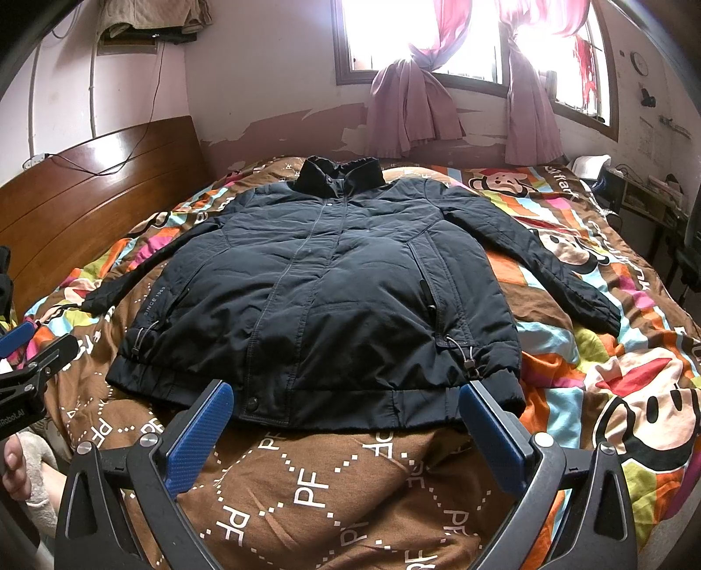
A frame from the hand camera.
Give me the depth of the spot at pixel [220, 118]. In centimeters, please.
114.5
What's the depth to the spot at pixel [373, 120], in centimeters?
106.3
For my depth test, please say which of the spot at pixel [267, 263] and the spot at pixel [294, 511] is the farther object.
spot at pixel [267, 263]
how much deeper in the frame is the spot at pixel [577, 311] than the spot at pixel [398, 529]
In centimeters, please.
18.7
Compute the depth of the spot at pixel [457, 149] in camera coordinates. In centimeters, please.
111.2
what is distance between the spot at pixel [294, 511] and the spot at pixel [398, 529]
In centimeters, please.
8.5
